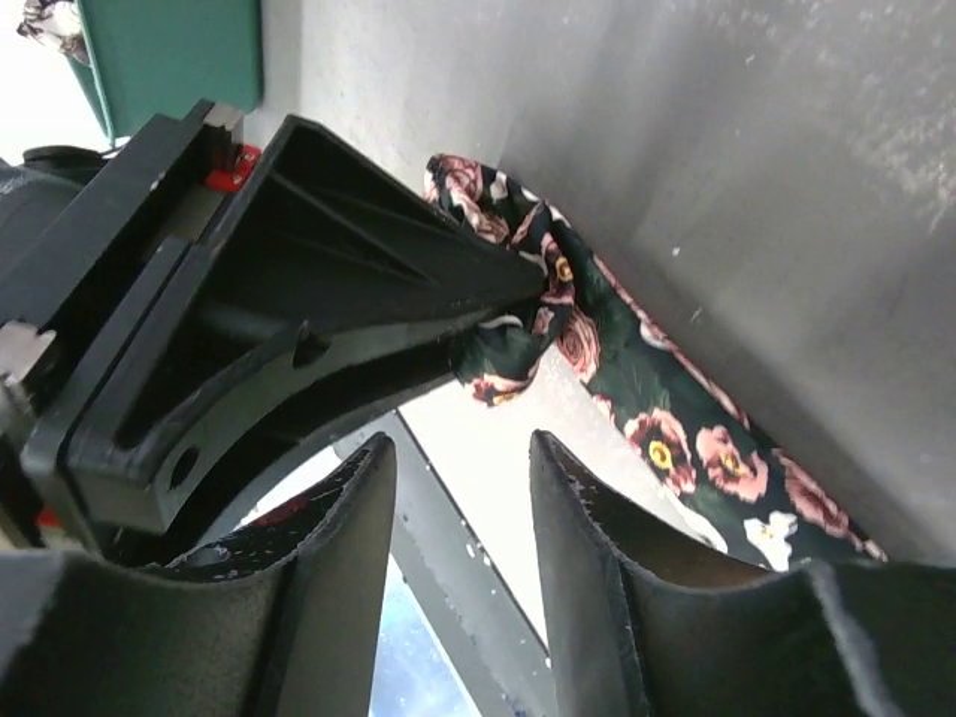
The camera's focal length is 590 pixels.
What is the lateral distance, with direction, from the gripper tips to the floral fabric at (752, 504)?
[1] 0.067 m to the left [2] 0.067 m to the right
2
